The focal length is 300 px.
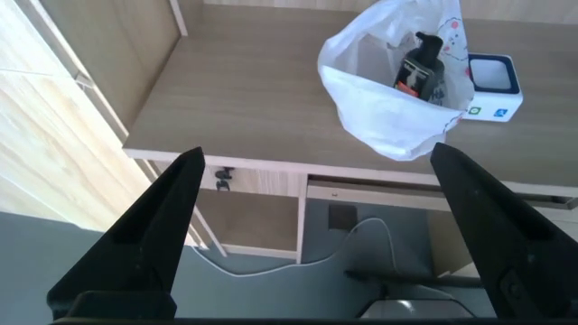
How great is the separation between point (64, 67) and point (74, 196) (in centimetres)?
56.2

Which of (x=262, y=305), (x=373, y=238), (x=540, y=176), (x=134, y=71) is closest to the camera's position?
(x=540, y=176)

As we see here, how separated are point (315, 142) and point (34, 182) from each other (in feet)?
2.636

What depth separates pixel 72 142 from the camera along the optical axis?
58.7 cm

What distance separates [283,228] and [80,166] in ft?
2.043

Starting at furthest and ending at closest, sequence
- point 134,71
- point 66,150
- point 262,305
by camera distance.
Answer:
point 262,305
point 66,150
point 134,71

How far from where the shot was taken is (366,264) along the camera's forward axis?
109.7cm

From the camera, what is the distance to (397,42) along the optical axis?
63.3cm

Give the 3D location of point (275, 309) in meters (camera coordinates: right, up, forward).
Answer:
(-0.053, -0.468, 1.010)

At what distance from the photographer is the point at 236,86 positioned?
23.23 inches

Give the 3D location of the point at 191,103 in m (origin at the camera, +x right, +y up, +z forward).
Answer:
(-0.186, 0.123, 0.561)

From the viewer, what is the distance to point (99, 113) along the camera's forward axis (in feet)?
1.627

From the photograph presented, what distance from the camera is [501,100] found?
51.2 centimetres

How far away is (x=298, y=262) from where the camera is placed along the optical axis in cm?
106.3

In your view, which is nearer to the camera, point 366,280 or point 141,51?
point 141,51

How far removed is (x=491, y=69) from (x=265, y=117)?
1.352 feet

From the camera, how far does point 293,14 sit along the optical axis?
73.8cm

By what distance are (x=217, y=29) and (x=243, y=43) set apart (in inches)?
3.43

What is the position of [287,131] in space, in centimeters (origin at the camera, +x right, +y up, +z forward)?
(-0.7, 6.6, 52.6)

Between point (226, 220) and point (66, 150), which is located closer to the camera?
point (66, 150)

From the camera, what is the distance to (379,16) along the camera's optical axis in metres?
0.529

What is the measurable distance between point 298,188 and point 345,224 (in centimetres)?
65.3

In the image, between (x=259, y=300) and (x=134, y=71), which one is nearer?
(x=134, y=71)
